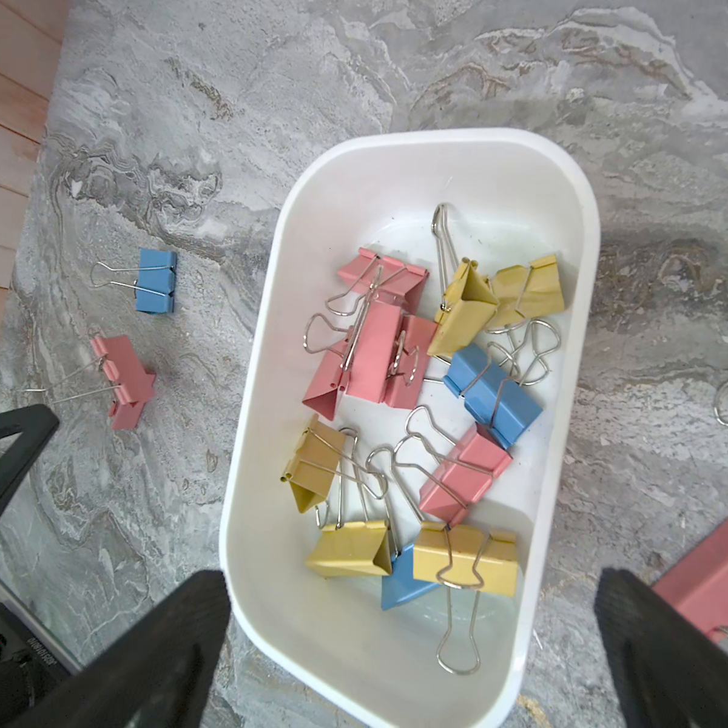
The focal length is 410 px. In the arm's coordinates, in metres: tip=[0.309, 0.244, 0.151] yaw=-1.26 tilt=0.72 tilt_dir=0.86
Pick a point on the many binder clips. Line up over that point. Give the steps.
Many binder clips: at (380, 352)
Going straight down, the gripper lands at: (524, 495)
Error right in the picture ≈ -0.069 m
Error up in the picture ≈ 0.070 m
Picture right, in the arm's axes = (cos(yaw), sin(yaw)) = (cos(-1.26), sin(-1.26)) = (0.306, -0.952)
Picture up, in the arm's axes = (-sin(yaw), cos(yaw)) = (0.952, 0.306)
Move = error right · picture right + error up · picture up = -0.069 · (0.306, -0.952) + 0.070 · (0.952, 0.306) = (0.046, 0.087) m
Target = tip + move = (0.309, 0.244) + (0.046, 0.087) = (0.355, 0.331) m
Length of the move = √(0.046² + 0.087²) = 0.098 m
Lined up before the move (within 0.02 m)? 0.098 ≥ 0.02, so no
